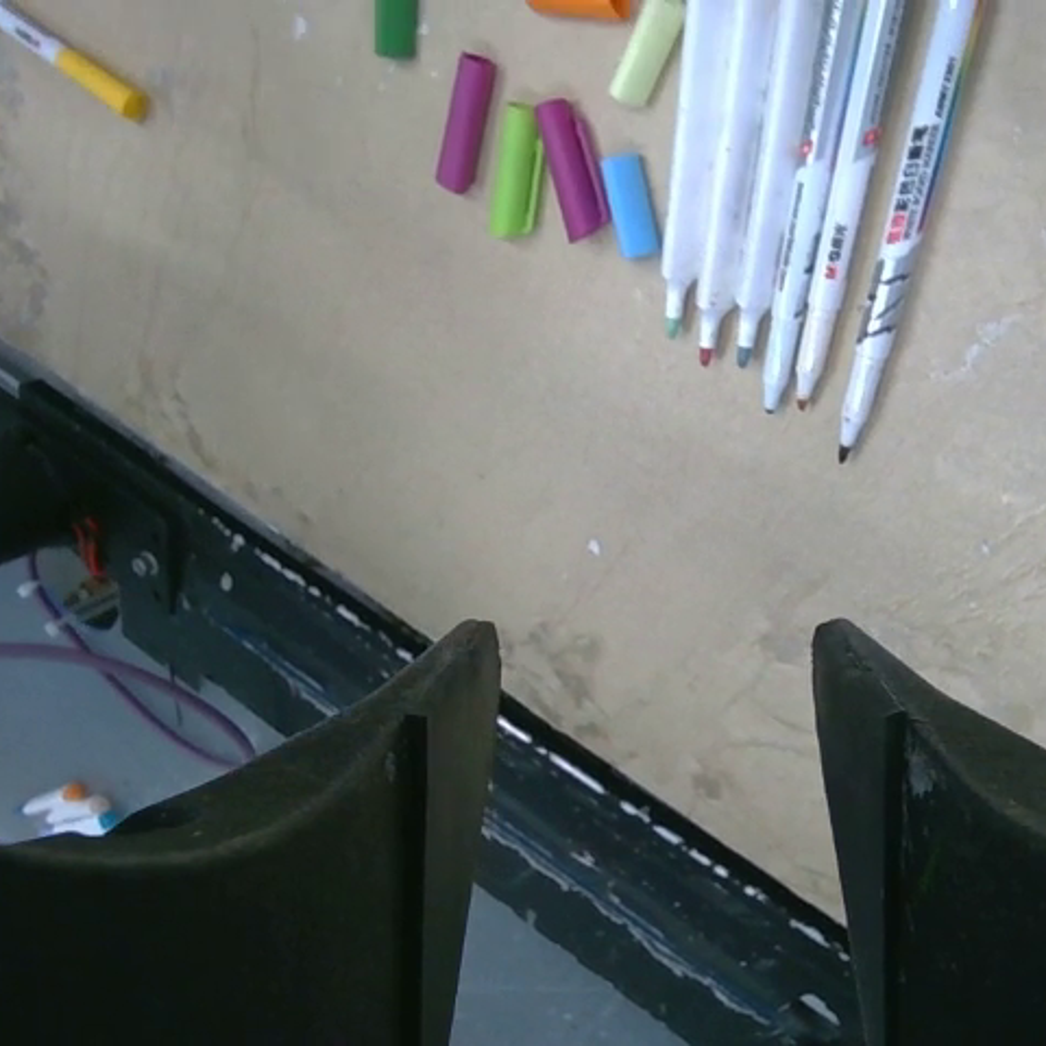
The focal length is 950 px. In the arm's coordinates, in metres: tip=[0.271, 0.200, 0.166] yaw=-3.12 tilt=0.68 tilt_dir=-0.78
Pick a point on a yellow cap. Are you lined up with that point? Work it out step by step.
Yellow cap: pixel (114, 90)
Going straight down, the gripper lands at: (923, 397)
Error right in the image ≈ -0.330 m
Error up in the image ≈ 0.086 m
Image right, in the arm's axes = (cos(yaw), sin(yaw)) = (cos(-3.12), sin(-3.12)) = (-1.000, -0.022)
Image up, in the arm's axes = (-sin(yaw), cos(yaw)) = (0.022, -1.000)
Move = error right * image right + error up * image up = -0.330 * (-1.000, -0.022) + 0.086 * (0.022, -1.000) = (0.332, -0.079) m
New position = tip + move = (0.271, 0.200) + (0.332, -0.079) = (0.603, 0.121) m
Length of the move = sqrt(0.332^2 + (-0.079)^2) = 0.341 m
Lined up (within 0.02 m)? 0.341 >= 0.02, so no
